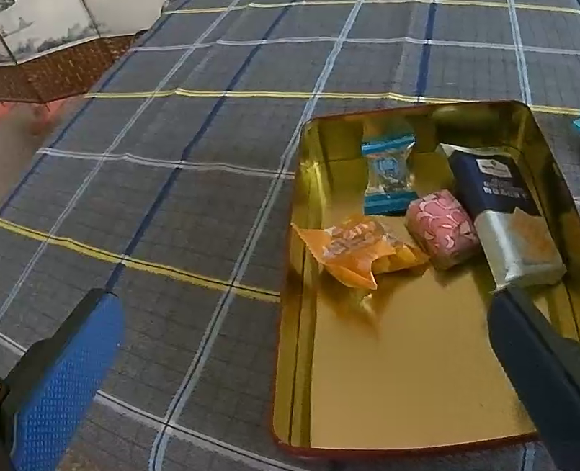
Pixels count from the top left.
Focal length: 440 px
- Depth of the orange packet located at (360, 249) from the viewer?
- 26 cm
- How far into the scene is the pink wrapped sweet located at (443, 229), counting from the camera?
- 27 cm
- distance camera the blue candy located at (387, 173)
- 31 cm
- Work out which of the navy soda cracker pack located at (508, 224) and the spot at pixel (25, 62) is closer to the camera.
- the navy soda cracker pack located at (508, 224)
